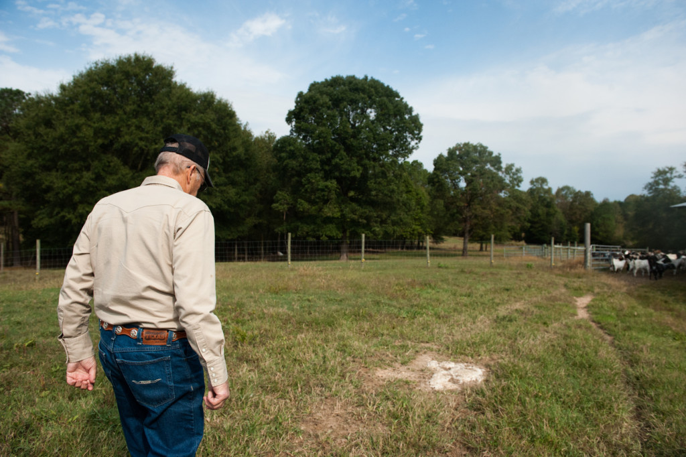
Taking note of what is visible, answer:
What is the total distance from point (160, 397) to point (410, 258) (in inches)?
826

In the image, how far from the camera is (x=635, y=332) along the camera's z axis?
20.1 feet

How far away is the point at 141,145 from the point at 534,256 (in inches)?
1208

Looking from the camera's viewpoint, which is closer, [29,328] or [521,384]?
[521,384]

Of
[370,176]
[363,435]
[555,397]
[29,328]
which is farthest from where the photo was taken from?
[370,176]

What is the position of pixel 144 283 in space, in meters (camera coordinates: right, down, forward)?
(-0.86, 0.24, 1.66)

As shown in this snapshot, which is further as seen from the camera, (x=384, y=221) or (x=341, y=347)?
(x=384, y=221)

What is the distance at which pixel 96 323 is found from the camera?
223 inches

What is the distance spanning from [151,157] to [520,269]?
74.4 feet

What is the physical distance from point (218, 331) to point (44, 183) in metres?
25.0

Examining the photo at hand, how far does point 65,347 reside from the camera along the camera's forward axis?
188cm

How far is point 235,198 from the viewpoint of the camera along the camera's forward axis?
26.8 meters

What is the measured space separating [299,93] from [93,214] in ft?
87.7

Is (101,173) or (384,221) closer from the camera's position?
(101,173)

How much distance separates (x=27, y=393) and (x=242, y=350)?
1.96 m

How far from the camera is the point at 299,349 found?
14.9 ft

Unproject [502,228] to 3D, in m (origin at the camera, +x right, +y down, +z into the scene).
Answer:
(18.33, 0.04, 44.19)

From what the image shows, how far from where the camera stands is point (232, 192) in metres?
26.6

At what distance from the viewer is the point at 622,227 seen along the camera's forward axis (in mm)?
55938

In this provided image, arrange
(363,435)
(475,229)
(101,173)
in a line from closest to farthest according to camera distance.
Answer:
(363,435) < (101,173) < (475,229)

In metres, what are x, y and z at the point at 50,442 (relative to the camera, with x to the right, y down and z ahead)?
(-2.05, 1.50, 2.69)

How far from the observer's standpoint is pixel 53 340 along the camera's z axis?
4.92 m

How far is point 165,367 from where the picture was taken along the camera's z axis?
1.64 m
